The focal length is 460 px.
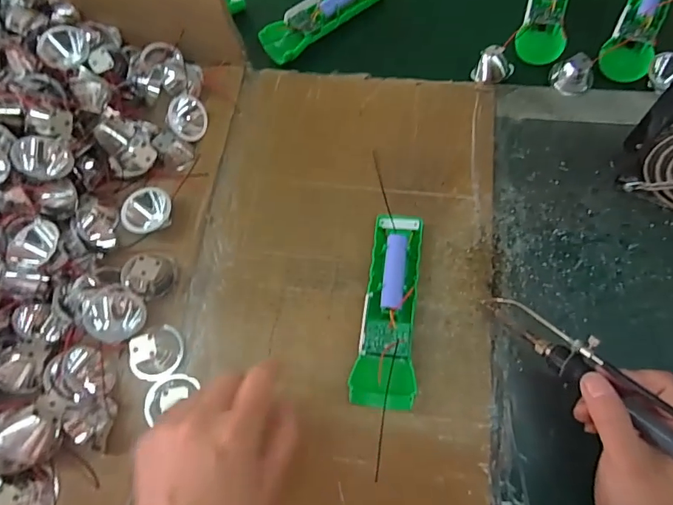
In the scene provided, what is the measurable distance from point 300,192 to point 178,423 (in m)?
0.242

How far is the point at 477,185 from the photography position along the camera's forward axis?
16.58 inches

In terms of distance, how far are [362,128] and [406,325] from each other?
0.680ft

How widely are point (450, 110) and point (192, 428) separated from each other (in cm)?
35.4

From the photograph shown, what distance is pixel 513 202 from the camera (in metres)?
0.417

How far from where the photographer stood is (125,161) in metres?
0.424

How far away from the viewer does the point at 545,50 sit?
0.445m

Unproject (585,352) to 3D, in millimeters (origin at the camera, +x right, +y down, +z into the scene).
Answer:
(174, 69, 315)

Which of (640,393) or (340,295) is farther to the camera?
(340,295)

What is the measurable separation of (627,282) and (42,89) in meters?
0.536

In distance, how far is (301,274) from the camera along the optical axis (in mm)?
422

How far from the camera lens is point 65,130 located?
0.396 m

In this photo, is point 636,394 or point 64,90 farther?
point 64,90

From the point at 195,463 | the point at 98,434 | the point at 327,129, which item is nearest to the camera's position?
the point at 195,463

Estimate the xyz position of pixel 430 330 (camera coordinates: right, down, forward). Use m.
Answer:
(0.081, 0.066, 0.390)

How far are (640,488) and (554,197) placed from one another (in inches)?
9.37

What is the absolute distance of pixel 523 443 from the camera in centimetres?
35.9

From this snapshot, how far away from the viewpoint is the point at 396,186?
1.427 ft

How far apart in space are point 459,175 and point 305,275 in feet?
0.569

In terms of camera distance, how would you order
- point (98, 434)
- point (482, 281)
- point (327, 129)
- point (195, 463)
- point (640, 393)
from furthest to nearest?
point (327, 129) → point (482, 281) → point (98, 434) → point (640, 393) → point (195, 463)

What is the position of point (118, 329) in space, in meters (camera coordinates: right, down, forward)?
(-0.180, 0.063, 0.392)

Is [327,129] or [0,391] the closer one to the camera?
[0,391]

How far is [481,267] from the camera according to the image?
0.400 metres
